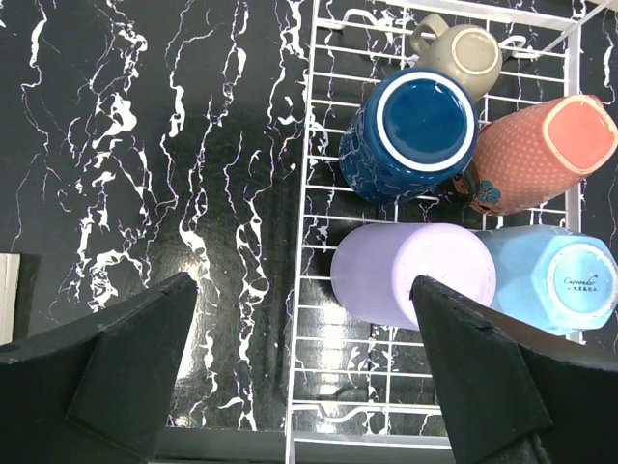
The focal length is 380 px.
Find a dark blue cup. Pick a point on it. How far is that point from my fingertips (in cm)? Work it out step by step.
Where the fingertips would meet: at (305, 284), depth ≈ 14.9 cm
Dark blue cup: at (410, 135), depth ≈ 25.5 cm
Ahead = object depth − fingertip depth = 25.5 − 14.9 = 10.6 cm
Right of the fingertips ≈ 7.0 cm
Down from the fingertips ≈ -8.7 cm
Total distance = √(ahead² + right² + down²) = √(10.6² + 7.0² + (-8.7)²) = 15.4 cm
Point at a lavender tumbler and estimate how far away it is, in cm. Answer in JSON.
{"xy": [379, 261], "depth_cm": 22.1}
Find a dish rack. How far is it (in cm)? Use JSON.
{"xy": [349, 379], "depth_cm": 36.6}
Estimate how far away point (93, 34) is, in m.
0.369
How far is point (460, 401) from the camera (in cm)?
10.7
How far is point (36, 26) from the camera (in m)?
0.365
